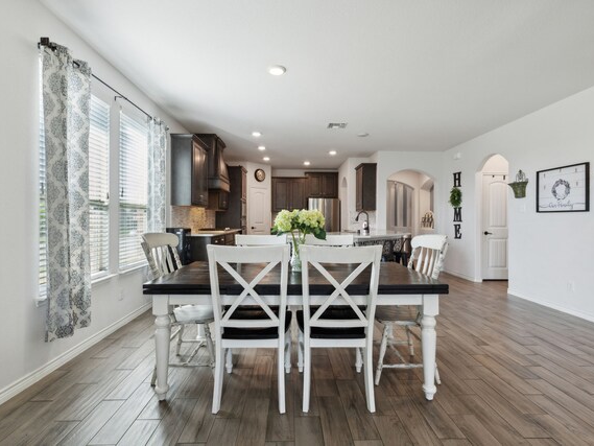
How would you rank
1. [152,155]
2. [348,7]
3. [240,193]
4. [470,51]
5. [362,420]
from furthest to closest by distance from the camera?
1. [240,193]
2. [152,155]
3. [470,51]
4. [348,7]
5. [362,420]

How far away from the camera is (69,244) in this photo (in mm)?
2379

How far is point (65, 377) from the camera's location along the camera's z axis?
91.7 inches

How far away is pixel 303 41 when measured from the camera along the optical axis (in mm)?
2642

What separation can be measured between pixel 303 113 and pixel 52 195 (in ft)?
10.4

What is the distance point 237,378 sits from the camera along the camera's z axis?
235 centimetres

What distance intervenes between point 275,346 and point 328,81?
109 inches

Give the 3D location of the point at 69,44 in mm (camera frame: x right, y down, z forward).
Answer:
(-1868, -1466, 2618)

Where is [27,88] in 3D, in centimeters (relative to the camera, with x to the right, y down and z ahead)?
(-186, -93, 220)

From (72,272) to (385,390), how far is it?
247 cm

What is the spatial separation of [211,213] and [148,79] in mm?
3677

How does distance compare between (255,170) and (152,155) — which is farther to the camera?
(255,170)

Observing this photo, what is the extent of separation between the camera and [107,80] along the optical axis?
3.17 metres

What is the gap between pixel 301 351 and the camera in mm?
2387

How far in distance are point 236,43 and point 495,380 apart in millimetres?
3330

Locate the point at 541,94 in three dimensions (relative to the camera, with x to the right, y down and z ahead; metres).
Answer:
(2.92, -1.54, 3.79)

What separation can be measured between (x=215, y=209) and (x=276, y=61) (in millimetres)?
3936

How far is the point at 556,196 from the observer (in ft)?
13.4

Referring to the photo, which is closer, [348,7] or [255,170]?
[348,7]

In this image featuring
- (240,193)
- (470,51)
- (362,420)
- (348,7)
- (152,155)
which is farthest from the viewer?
(240,193)

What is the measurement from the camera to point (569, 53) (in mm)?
2829

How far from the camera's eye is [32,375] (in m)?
2.24
